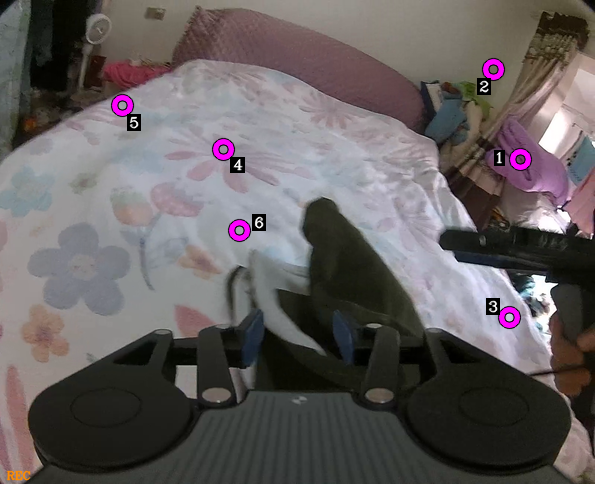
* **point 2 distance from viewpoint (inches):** 60.6
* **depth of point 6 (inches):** 21.8
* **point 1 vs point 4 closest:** point 4
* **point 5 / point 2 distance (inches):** 104.8
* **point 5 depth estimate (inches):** 30.8
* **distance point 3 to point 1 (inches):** 45.3
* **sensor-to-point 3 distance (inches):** 29.6
